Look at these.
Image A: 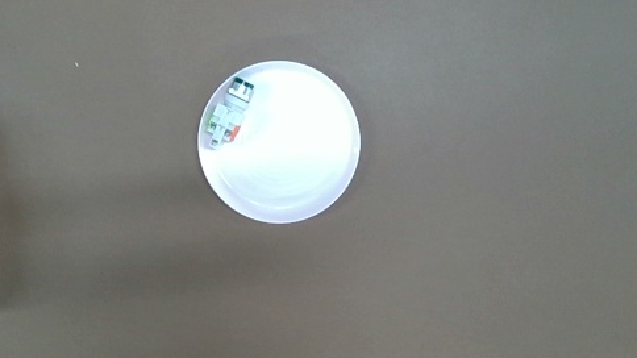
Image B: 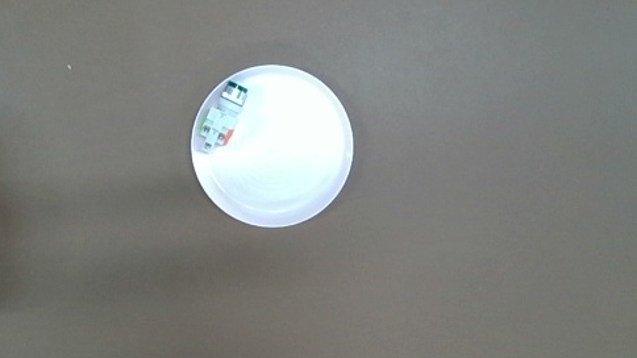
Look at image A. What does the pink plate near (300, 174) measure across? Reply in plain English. From the image, the width of the pink plate near (300, 174) is estimated at 7.3 inches.
